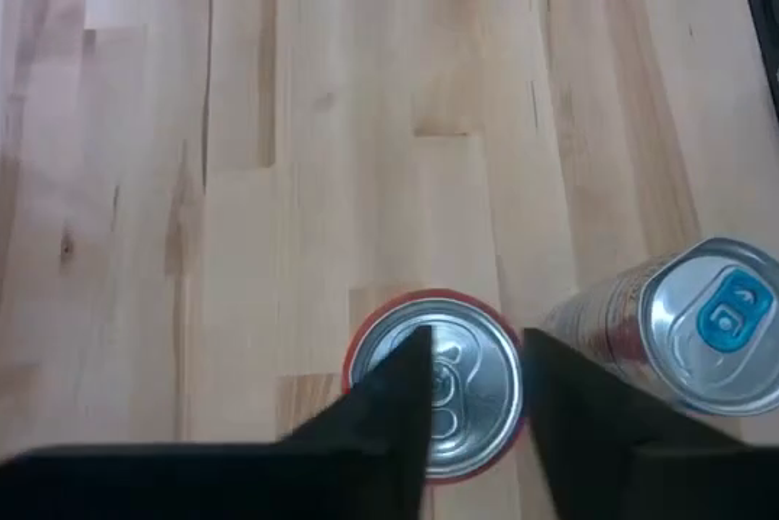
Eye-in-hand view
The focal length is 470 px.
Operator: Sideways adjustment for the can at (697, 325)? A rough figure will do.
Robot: That's 7 centimeters to the right.
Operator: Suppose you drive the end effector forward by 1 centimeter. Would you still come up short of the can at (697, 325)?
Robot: yes
